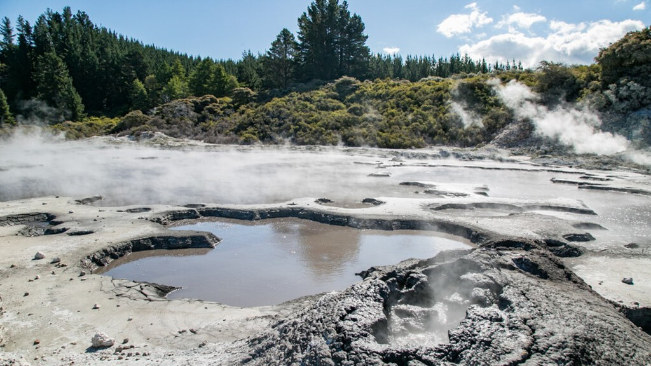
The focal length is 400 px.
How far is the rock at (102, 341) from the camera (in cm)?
497.3
